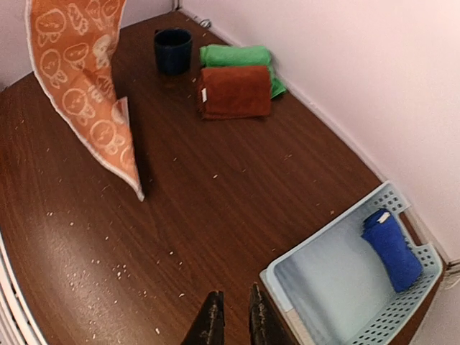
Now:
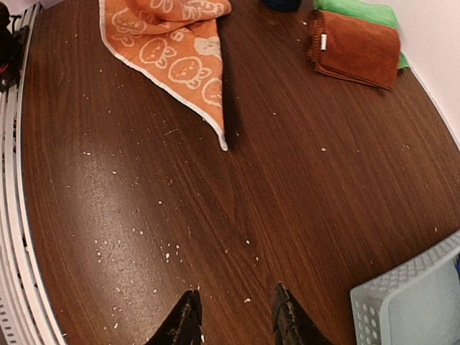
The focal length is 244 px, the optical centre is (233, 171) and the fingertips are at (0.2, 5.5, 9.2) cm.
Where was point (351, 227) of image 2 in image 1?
[249, 227]
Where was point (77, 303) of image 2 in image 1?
[63, 326]
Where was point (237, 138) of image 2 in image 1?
[151, 183]
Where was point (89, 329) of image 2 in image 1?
out of view
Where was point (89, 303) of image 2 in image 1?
[71, 323]
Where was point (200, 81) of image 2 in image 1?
[118, 149]
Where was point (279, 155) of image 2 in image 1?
[183, 188]
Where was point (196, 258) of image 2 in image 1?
[138, 271]
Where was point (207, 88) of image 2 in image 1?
[124, 154]
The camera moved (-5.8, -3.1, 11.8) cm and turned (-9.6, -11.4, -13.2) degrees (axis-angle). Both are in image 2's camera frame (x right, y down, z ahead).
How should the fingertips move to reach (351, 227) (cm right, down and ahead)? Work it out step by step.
Same point in image 1: (249, 227)
Lens distortion: too large to triangulate
Depth by eye ≈ 27.2 cm
Right of the camera ≈ 14.6 cm
Down from the camera ≈ 7.0 cm
Offset = (right, down, depth) - fingertips = (14.6, 7.0, 27.2) - (0.2, 5.5, 9.2) = (14.4, 1.5, 18.0) cm
Between the fingers? no
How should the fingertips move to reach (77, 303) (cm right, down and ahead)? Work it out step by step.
Same point in image 1: (63, 326)
Lens distortion: too large to triangulate
Depth by eye ≈ 22.6 cm
Right of the camera ≈ -19.1 cm
Down from the camera ≈ 16.3 cm
Offset = (right, down, depth) - fingertips = (-19.1, 16.3, 22.6) - (0.2, 5.5, 9.2) = (-19.3, 10.8, 13.4) cm
Between the fingers? no
